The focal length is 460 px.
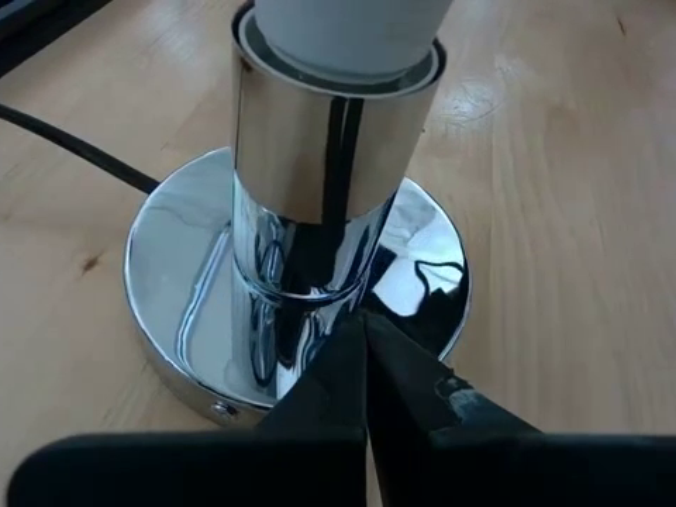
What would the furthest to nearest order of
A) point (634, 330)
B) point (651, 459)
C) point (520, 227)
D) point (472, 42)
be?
1. point (472, 42)
2. point (520, 227)
3. point (634, 330)
4. point (651, 459)

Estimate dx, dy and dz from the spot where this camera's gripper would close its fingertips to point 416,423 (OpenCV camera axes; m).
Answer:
(0.005, 0.004, -0.046)

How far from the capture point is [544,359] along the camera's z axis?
0.621 ft

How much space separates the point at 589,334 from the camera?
20.0cm

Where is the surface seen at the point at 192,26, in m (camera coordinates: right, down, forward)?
(-0.104, -0.161, 0.319)

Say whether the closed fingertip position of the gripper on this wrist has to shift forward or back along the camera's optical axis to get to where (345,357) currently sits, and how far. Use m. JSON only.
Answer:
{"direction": "back", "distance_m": 0.030}

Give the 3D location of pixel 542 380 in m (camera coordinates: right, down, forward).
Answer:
(0.081, 0.051, 0.183)

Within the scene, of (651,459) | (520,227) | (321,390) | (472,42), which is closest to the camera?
(651,459)

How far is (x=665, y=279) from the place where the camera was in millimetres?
227

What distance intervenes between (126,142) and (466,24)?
0.28m

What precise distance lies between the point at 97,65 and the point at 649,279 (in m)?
0.33

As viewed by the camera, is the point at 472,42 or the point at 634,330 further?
the point at 472,42

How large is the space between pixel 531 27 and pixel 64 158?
0.36 m

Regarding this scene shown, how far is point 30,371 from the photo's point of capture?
161mm

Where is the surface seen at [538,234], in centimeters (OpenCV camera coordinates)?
(10.1, -1.0, 23.4)

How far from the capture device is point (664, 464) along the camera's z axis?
0.04m

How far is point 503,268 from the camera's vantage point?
21.6 cm

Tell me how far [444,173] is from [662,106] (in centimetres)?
19.7

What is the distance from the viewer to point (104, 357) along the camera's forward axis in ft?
0.55

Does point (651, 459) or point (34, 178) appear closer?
point (651, 459)

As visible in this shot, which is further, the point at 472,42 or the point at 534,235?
the point at 472,42

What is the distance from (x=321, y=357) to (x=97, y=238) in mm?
161

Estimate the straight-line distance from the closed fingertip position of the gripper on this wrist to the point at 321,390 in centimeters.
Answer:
4.3

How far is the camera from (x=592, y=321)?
8.06 inches

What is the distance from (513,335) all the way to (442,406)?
144 mm

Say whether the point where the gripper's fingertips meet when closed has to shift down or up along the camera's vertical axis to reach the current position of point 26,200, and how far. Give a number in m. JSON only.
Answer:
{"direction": "up", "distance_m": 0.045}

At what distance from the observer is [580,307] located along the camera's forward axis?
8.22 inches
